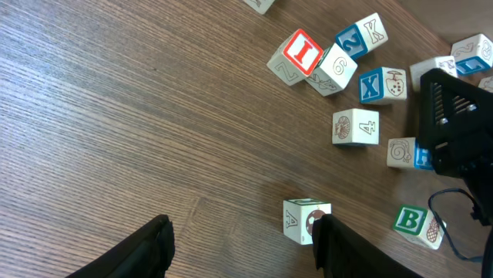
The white cube @ <355, 122> lies ahead of the gripper tips, along the gripper axis, by 5 inches.
Relative to my fingers, the white cube @ <355, 122> is on my right.
Measured along the approach axis, the fingertips are short of the blue-marked cube @ <382, 83> by 6 inches.
The blue-marked cube @ <382, 83> lies to the gripper's right.
